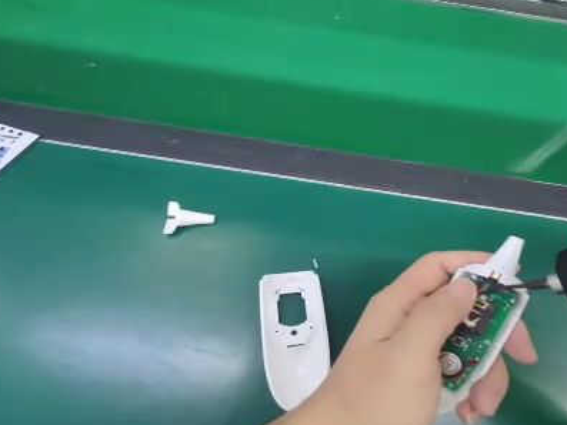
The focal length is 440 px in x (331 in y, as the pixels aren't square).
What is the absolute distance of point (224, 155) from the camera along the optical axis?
350 millimetres

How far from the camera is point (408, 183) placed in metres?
0.335

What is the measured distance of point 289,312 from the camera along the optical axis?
1.002 ft

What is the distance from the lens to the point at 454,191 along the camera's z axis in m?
0.333

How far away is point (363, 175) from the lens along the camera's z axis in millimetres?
338

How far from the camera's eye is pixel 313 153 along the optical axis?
34.8cm

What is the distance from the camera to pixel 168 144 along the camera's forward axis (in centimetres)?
35.5

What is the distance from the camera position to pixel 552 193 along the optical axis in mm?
339

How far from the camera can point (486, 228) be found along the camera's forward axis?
1.078ft
